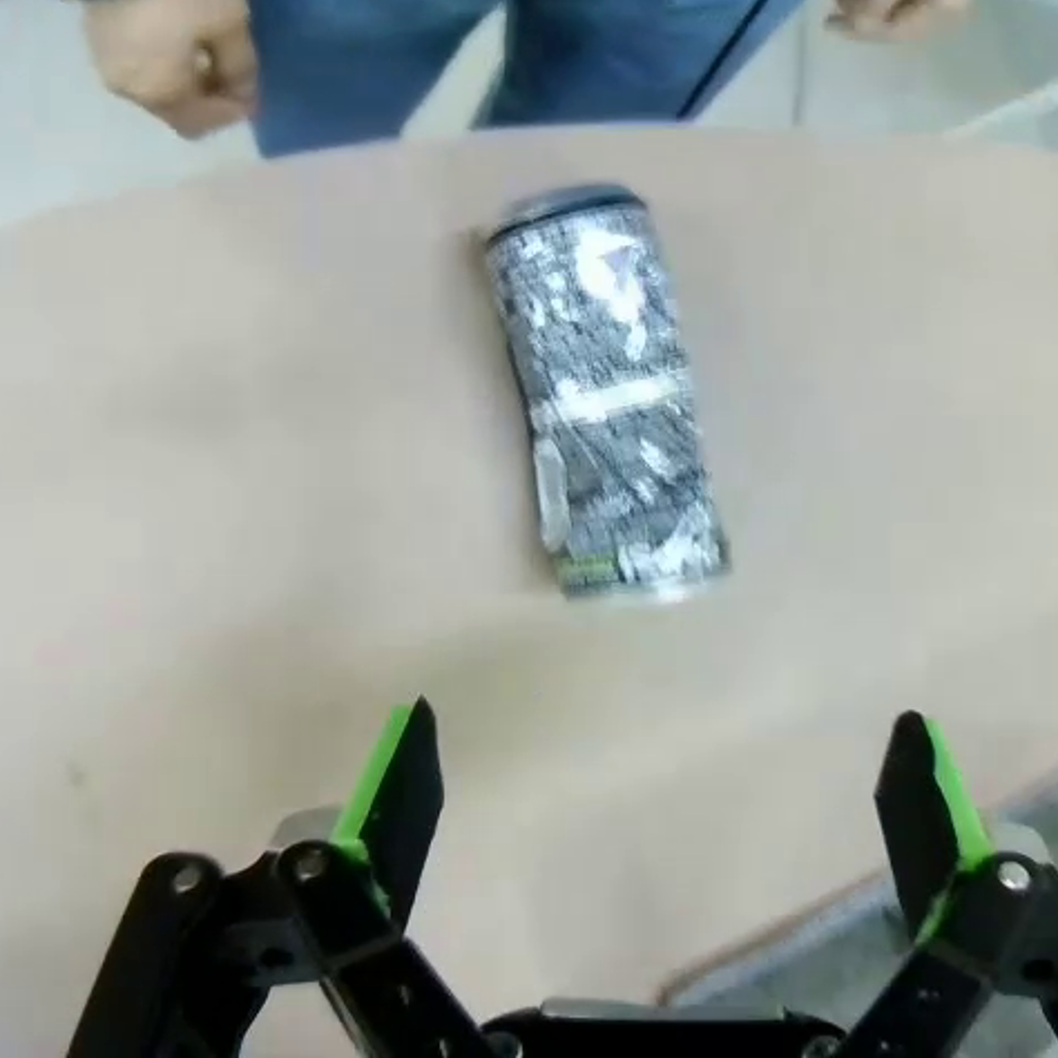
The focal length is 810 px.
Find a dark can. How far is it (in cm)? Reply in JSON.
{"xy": [572, 255], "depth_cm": 20.7}
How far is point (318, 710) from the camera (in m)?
0.229
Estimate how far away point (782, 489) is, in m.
0.281
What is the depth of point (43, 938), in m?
0.197
